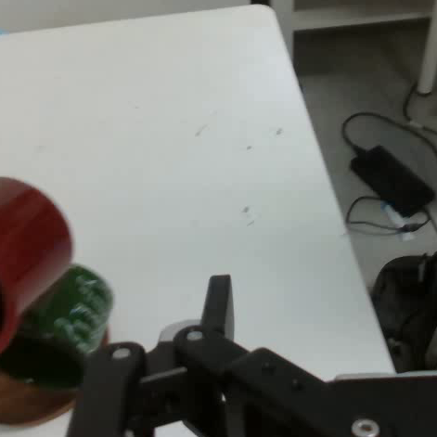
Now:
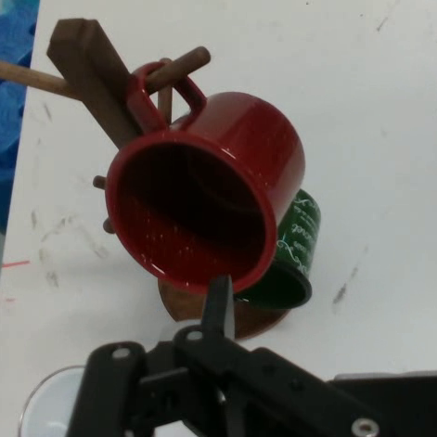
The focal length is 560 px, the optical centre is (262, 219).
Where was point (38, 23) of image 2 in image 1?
out of view
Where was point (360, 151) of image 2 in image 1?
[171, 240]
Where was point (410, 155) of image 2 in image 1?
[215, 244]
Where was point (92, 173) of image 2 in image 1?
out of view
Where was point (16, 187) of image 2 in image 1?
out of view
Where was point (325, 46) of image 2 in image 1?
[149, 145]
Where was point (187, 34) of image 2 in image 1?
[19, 126]
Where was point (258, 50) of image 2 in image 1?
[86, 144]
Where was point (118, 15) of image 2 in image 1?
out of view
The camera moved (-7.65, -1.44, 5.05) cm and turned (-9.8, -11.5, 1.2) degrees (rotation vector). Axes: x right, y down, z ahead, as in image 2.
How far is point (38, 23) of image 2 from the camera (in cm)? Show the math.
Match in image 1: out of view, so can't triangulate
Estimated depth ≈ 76.4 cm
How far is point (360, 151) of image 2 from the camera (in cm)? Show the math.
Match in image 1: (171, 240)
Lens distortion: small
Corrected for the turn = (171, 240) rotated by (9.8, 11.5, -1.2) degrees = (284, 144)
Parallax in x = 284 - 360 = -76 px
Pixels from centre = 284 - 262 = 22 px
Depth = (focal length * move right - pixels from centre * move ahead) / parallax = (560 * (-7.65) - 22 * 5.05) / (-76) = (-4284 - 111.1) / (-76) = -4395.1 / (-76) = 57.8 cm
